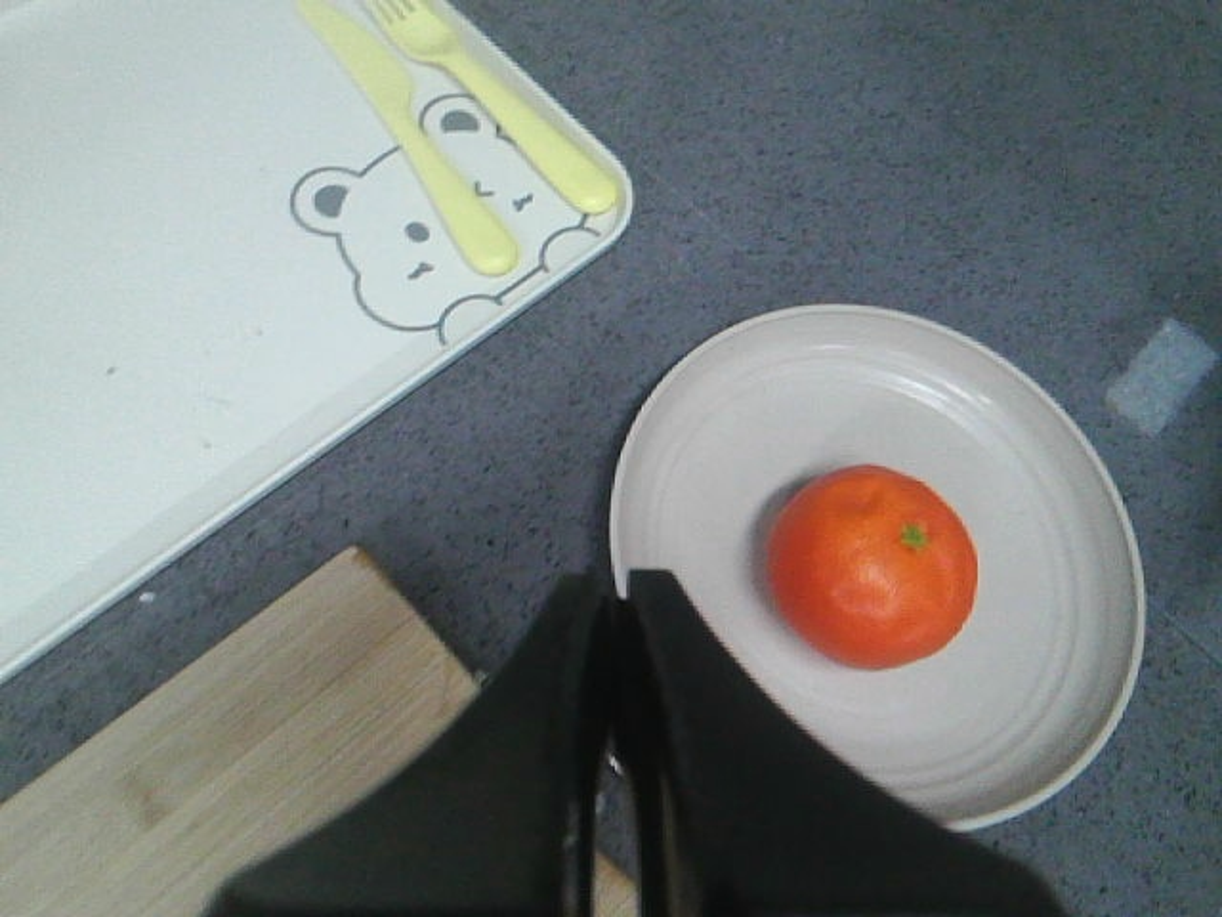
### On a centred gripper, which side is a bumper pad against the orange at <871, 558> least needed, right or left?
left

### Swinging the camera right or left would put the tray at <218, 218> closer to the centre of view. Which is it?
left

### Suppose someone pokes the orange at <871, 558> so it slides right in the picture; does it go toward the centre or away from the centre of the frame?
away from the centre

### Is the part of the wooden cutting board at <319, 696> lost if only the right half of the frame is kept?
yes

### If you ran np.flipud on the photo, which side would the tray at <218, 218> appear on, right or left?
left

